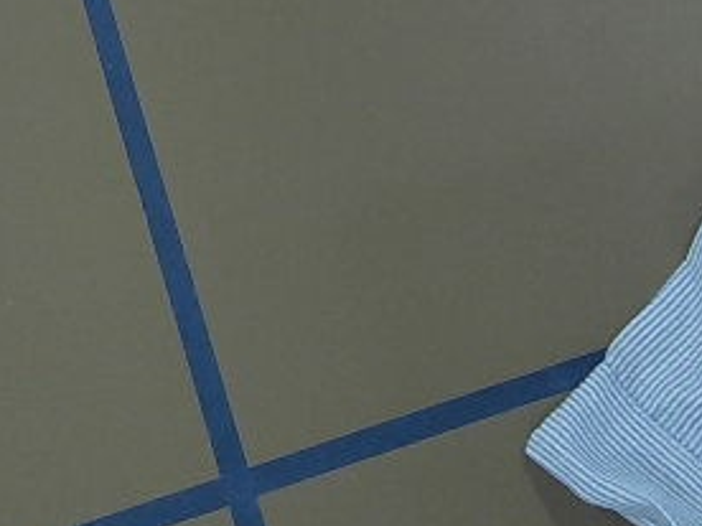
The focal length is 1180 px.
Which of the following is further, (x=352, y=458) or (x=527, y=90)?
(x=527, y=90)

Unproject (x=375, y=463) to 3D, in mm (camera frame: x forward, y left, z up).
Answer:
(419, -8, -69)

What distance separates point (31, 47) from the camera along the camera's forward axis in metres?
0.448

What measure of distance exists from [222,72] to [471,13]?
100 millimetres

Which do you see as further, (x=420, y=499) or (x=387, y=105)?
(x=387, y=105)

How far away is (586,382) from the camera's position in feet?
1.380

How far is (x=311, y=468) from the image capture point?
16.45 inches

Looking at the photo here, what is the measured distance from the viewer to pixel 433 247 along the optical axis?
1.430 ft

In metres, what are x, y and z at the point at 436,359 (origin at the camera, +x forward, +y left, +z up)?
(0.427, -0.030, -0.034)

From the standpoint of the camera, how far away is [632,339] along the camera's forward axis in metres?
0.429

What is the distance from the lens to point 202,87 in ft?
1.465

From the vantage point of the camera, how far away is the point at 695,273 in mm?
434

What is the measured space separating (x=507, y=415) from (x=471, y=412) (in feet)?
0.041

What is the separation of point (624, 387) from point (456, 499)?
0.071 metres

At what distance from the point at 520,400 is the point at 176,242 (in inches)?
5.34

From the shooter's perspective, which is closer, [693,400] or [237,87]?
[693,400]

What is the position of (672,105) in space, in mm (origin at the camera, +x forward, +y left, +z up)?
(451, -123, 60)

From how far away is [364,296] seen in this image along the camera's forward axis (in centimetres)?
43.1

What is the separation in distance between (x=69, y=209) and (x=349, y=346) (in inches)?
4.50

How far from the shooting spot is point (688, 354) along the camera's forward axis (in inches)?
16.87

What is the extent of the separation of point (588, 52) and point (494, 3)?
0.135 ft
